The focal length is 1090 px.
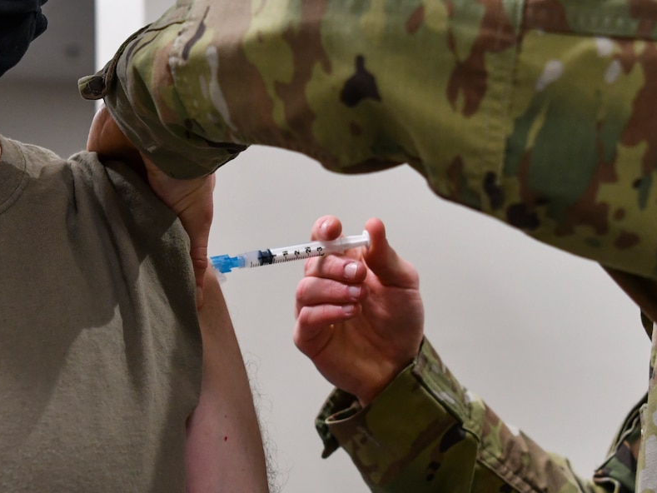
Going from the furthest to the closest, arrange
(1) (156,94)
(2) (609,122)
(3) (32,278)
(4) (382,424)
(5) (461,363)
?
(5) (461,363)
(4) (382,424)
(3) (32,278)
(1) (156,94)
(2) (609,122)

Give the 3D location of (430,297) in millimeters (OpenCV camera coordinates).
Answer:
(210, 105, 2272)

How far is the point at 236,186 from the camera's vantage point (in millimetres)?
1987

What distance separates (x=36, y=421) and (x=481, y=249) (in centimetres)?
146

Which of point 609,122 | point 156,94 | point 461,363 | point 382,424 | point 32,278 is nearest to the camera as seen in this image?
point 609,122

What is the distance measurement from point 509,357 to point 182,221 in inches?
49.0

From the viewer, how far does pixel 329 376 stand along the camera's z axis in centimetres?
143

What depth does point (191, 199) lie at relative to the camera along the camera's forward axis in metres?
1.23

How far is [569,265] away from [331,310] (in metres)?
1.13

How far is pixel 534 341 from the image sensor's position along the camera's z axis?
237cm

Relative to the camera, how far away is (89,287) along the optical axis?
3.65ft

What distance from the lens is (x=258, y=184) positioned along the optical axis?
2.02m

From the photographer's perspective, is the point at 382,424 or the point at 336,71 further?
the point at 382,424

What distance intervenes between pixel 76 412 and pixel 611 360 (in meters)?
1.62

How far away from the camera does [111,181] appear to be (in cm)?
121

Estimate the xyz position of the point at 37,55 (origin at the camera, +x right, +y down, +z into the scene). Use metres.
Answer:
(-1.42, -0.93, 5.25)

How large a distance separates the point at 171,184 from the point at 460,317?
3.98 feet

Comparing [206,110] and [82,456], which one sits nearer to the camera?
[206,110]

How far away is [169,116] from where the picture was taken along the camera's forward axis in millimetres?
889

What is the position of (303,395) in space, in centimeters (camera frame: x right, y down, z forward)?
(-5, 28, 205)

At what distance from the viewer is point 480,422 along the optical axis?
146 centimetres

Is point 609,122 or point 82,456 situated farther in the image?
point 82,456

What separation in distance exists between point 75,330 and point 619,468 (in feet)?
2.91
